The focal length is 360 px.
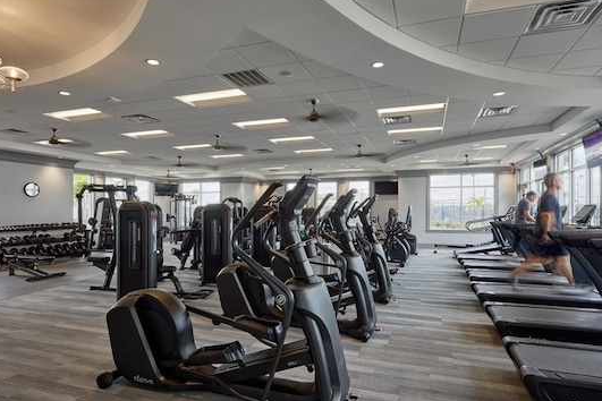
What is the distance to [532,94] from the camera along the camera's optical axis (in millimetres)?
4970

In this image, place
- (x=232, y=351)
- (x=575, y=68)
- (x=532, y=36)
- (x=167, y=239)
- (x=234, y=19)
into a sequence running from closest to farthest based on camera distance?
(x=232, y=351), (x=234, y=19), (x=532, y=36), (x=575, y=68), (x=167, y=239)

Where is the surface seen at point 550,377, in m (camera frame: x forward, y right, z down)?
(2.08, 1.48, 1.06)

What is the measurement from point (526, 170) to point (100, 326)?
12386mm

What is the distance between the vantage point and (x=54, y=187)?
10.3m

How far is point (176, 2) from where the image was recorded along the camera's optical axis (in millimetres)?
2788

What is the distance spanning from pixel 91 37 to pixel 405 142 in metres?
7.12

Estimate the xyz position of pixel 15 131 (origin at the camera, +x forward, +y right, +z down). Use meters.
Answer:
(7.74, -6.16, -1.47)

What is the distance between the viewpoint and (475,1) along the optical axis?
3.12 m

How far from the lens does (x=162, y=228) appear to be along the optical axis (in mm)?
5895

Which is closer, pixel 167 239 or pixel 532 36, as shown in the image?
pixel 532 36

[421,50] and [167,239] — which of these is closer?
[421,50]

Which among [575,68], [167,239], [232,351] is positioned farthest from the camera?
[167,239]

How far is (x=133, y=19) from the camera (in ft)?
10.5

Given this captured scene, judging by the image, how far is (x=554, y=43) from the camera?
378 centimetres

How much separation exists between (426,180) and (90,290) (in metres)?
11.4

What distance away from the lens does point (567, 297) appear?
12.8 feet

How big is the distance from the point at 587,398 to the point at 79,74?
18.1ft

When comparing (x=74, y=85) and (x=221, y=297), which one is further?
(x=74, y=85)

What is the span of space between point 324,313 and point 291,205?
2.25 ft

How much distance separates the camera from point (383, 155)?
11164 millimetres

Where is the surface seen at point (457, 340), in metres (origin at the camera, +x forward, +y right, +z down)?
(3.38, 1.51, 1.35)

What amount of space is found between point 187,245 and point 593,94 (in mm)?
7124
